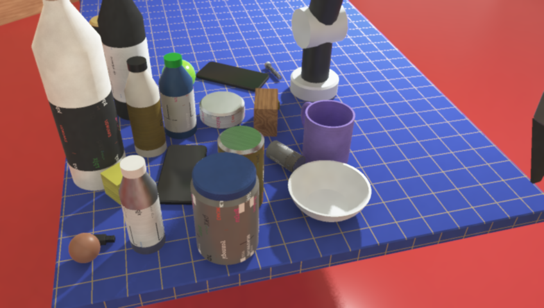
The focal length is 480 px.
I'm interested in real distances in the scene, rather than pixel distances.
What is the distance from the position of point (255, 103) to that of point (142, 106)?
20.1cm

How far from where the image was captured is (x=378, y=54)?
3.775 feet

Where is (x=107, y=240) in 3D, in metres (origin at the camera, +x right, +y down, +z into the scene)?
(-0.230, 0.121, 0.677)

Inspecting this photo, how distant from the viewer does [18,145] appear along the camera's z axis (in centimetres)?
190.4

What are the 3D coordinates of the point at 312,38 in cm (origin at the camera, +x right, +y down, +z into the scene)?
(7.4, -21.3, 88.9)

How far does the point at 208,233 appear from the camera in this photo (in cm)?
61.8

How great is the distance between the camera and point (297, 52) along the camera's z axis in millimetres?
1149

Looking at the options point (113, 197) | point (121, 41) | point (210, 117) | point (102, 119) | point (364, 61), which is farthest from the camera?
point (364, 61)

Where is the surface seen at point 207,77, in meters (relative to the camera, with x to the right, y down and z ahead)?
(-0.138, -0.162, 1.033)

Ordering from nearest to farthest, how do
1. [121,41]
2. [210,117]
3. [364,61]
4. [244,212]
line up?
[244,212] < [121,41] < [210,117] < [364,61]

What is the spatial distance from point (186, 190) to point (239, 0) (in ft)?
2.653

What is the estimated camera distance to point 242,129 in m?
0.695

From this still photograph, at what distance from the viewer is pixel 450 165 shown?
2.738ft

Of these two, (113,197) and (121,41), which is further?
(121,41)

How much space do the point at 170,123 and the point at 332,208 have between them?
325 millimetres

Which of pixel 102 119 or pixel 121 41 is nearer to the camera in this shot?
pixel 102 119

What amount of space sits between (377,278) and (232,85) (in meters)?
0.782

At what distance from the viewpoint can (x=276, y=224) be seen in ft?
2.355

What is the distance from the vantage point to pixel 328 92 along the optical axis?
38.13 inches

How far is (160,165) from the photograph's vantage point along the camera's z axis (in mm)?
817

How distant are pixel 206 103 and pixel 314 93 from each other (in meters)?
0.216

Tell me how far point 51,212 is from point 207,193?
1251mm
